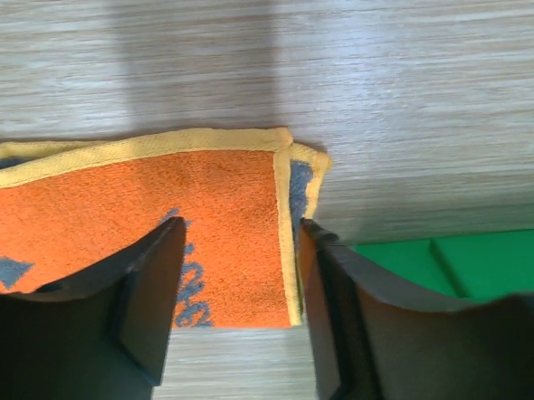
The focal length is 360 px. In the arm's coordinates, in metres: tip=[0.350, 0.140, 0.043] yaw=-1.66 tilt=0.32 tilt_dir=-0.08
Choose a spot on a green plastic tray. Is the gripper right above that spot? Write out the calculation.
Green plastic tray: pixel (478, 266)
Going straight down, the gripper lands at: (240, 193)
Offset right in the image ≈ 0.113 m
Offset up in the image ≈ -0.025 m
Image right, in the arm's axes = (cos(yaw), sin(yaw)) = (cos(-1.66), sin(-1.66)) = (-0.089, -0.996)
Image up, in the arm's axes = (-sin(yaw), cos(yaw)) = (0.996, -0.089)
Move = offset right · image right + offset up · image up = 0.113 · (-0.089, -0.996) + (-0.025) · (0.996, -0.089) = (-0.035, -0.110) m
Goal = tip + move = (0.350, 0.140) + (-0.035, -0.110) = (0.315, 0.030) m
Length of the move = √((-0.035)² + (-0.110)²) = 0.115 m
Lined up (within 0.02 m)? 0.115 ≥ 0.02, so no
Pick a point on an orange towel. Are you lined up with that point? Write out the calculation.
Orange towel: pixel (56, 205)
Going straight down, the gripper lands at: (240, 193)
Offset right in the image ≈ -0.091 m
Offset up in the image ≈ -0.008 m
Image right, in the arm's axes = (cos(yaw), sin(yaw)) = (cos(-1.66), sin(-1.66)) = (-0.089, -0.996)
Image up, in the arm's axes = (-sin(yaw), cos(yaw)) = (0.996, -0.089)
Move = offset right · image right + offset up · image up = -0.091 · (-0.089, -0.996) + (-0.008) · (0.996, -0.089) = (0.000, 0.091) m
Goal = tip + move = (0.350, 0.140) + (0.000, 0.091) = (0.350, 0.231) m
Length of the move = √(0.000² + 0.091²) = 0.091 m
Lined up (within 0.02 m)? 0.091 ≥ 0.02, so no
